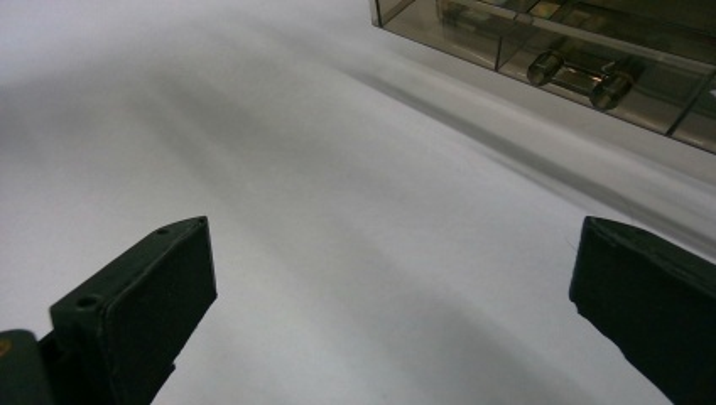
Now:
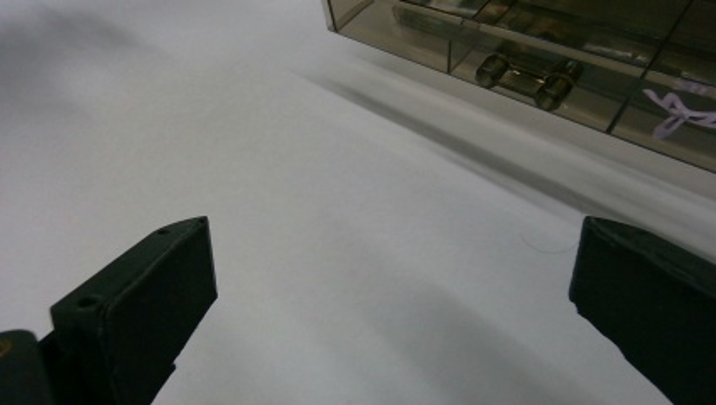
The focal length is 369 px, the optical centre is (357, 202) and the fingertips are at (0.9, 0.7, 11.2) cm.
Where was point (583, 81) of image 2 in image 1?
[640, 84]
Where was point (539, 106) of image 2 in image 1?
[594, 105]
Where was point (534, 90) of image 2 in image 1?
[590, 88]
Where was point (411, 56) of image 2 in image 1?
[457, 53]
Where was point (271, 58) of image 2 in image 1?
[313, 52]
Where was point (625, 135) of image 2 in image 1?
[686, 140]
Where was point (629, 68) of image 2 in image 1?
[697, 65]
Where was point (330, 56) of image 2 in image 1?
[373, 52]
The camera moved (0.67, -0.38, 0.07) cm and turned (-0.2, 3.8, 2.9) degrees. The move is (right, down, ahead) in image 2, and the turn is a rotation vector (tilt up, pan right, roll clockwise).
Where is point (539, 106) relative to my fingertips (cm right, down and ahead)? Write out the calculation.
In image 1: (594, 105)
Lens distortion: small
Corrected for the turn = (594, 105) rotated by (0.2, -3.8, -2.9) degrees = (556, 97)
Shift in x = 556 - 539 = 17 px
Pixels from centre = 556 - 357 = 199 px
Depth = (focal length * move right - pixels from centre * move ahead) / shift = (369 * 0.67 - 199 * 0.07) / 17 = (247.23 - 13.93) / 17 = 233.3 / 17 = 13.7 cm
Right of the camera = (x - centre x) * depth / focal length = (539 - 357) * 13.7 / 369 = 6.8 cm
Down from the camera = (y - centre y) * depth / focal length = (106 - 202) * 13.7 / 369 = -3.6 cm
Offset = (right, down, depth) - fingertips = (6.8, -3.6, 13.7) - (0.9, 0.7, 11.2) = (5.9, -4.3, 2.5) cm
Between the fingers? no
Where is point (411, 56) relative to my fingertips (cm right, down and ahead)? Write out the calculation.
In image 1: (457, 53)
Lens distortion: small
Corrected for the turn = (457, 53) rotated by (0.2, -3.8, -2.9) degrees = (424, 50)
Shift in x = 424 - 411 = 13 px
Pixels from centre = 424 - 357 = 67 px
Depth = (focal length * move right - pixels from centre * move ahead) / shift = (369 * 0.67 - 67 * 0.07) / 13 = (247.23 - 4.69) / 13 = 242.54 / 13 = 18.7 cm
Right of the camera = (x - centre x) * depth / focal length = (411 - 357) * 18.7 / 369 = 2.7 cm
Down from the camera = (y - centre y) * depth / focal length = (56 - 202) * 18.7 / 369 = -7.4 cm
Offset = (right, down, depth) - fingertips = (2.7, -7.4, 18.7) - (0.9, 0.7, 11.2) = (1.8, -8.1, 7.5) cm
Between the fingers? no
